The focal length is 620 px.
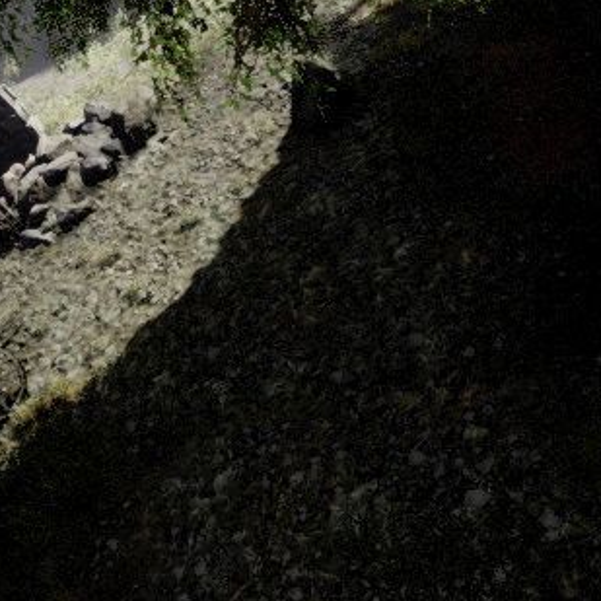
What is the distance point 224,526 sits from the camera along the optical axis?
271 inches

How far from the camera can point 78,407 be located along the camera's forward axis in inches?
370

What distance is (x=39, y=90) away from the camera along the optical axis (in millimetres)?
20219

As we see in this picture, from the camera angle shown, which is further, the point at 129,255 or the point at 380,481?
the point at 129,255

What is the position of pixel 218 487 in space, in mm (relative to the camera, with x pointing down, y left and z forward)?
(2284, 1000, 7291)

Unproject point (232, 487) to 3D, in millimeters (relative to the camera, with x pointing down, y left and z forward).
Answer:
(2258, 825, 7207)

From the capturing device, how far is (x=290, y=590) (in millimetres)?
5966

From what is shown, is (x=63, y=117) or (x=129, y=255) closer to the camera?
(x=129, y=255)

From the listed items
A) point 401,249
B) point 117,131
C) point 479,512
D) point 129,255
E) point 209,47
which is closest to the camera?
point 479,512

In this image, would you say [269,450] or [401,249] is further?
[401,249]

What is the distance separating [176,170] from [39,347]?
14.9 ft

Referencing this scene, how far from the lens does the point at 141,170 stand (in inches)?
542

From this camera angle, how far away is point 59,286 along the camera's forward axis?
471 inches

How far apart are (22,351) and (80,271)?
189 cm

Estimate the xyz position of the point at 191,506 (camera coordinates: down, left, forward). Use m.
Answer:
(2.52, 1.33, 7.26)

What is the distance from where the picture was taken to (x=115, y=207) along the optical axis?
13.1 meters

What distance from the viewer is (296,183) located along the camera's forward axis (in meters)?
11.0

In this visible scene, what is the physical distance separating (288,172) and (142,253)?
2962 mm

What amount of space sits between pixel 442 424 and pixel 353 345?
1.80 meters

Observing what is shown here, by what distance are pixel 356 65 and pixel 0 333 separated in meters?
8.49

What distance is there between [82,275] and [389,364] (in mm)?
6864

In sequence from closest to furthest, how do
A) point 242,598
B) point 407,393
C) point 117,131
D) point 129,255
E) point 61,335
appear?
point 242,598
point 407,393
point 61,335
point 129,255
point 117,131

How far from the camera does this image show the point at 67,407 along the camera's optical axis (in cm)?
951
